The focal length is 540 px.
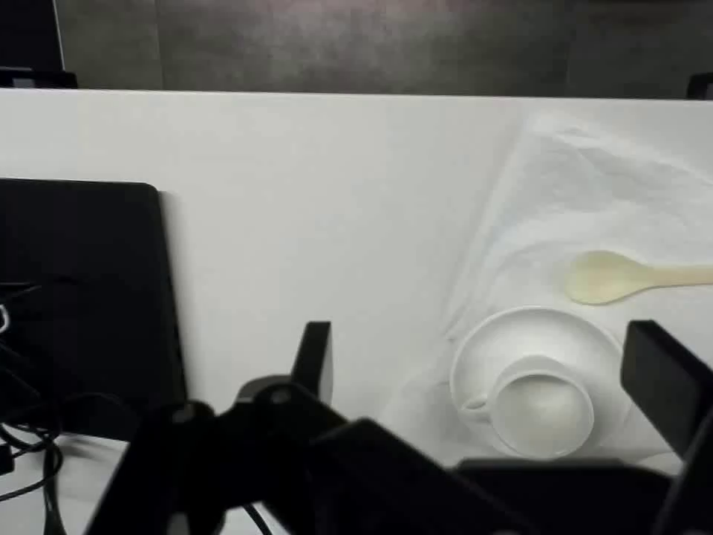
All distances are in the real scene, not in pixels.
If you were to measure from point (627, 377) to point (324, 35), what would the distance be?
1.229 meters

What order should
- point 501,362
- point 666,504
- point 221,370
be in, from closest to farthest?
point 666,504
point 501,362
point 221,370

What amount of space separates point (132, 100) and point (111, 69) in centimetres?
116.1

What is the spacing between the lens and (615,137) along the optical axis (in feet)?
1.057

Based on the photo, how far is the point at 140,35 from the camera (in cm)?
135.8

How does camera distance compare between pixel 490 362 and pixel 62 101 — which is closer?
pixel 490 362

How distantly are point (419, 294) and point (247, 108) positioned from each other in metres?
0.179

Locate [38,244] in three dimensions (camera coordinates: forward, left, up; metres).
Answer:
(0.445, 0.253, 0.018)

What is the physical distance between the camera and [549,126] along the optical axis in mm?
329

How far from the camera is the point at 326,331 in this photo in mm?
147

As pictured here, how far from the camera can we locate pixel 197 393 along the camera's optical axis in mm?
474

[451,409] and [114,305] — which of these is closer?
[451,409]

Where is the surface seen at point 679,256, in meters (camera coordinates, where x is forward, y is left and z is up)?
(0.332, -0.201, 0.007)

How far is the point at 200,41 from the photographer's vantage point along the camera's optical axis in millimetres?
1321

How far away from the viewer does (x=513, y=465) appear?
9.6 centimetres

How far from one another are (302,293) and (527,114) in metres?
0.204

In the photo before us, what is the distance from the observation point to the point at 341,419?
10.6cm

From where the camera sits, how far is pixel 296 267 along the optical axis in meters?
0.412

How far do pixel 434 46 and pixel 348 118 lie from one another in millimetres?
924

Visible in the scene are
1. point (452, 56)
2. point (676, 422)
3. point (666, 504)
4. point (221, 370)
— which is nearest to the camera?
point (666, 504)

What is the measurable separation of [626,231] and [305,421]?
297 millimetres

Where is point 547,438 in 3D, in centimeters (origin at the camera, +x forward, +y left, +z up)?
(35.0, -12.5, -11.2)

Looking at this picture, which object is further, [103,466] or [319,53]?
[319,53]
